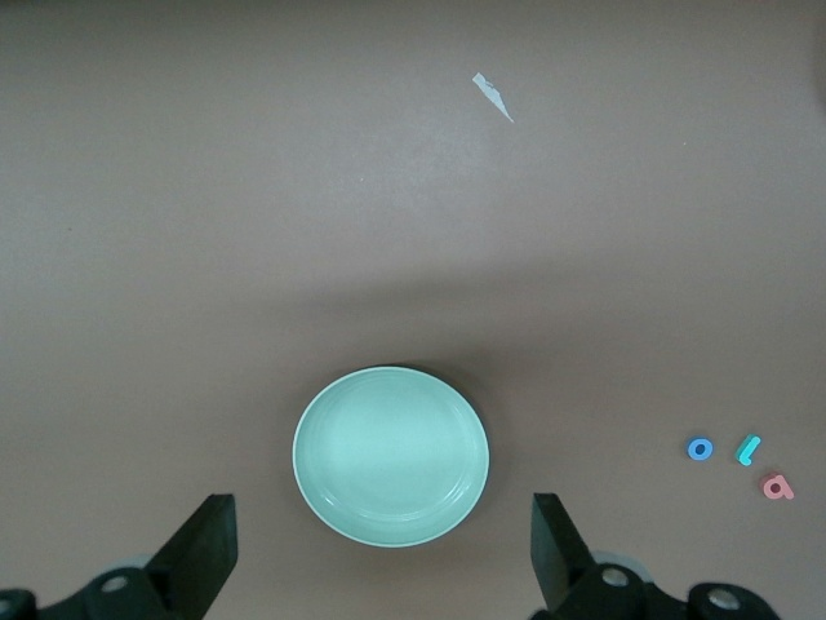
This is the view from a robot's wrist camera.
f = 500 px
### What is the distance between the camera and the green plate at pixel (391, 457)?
approx. 20.8 in

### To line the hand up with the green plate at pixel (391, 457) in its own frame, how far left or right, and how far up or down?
0.7 in to the left; 4.7 in down

